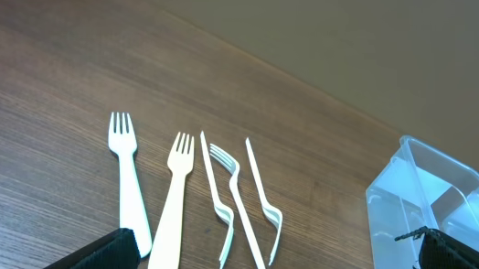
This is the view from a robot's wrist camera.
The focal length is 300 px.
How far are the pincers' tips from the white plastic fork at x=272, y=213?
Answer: The white plastic fork at x=272, y=213 is 0.223 meters away.
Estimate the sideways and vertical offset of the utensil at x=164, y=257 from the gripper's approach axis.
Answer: Move the gripper 0.091 meters left and 0.115 meters down.
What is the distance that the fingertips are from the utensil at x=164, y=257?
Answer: Distance is 0.176 meters.
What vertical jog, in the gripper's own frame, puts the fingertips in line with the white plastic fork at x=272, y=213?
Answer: You'd move 0.137 meters down.
